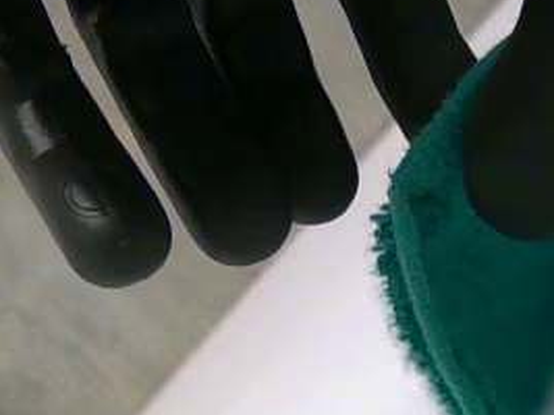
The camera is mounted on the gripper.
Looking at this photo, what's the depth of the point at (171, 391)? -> 25.3 in
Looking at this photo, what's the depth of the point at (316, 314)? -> 20.2 in
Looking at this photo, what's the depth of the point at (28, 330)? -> 25.6 in
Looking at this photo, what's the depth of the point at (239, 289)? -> 26.2 in
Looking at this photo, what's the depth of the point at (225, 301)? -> 26.2 in
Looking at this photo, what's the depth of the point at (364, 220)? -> 22.2 in
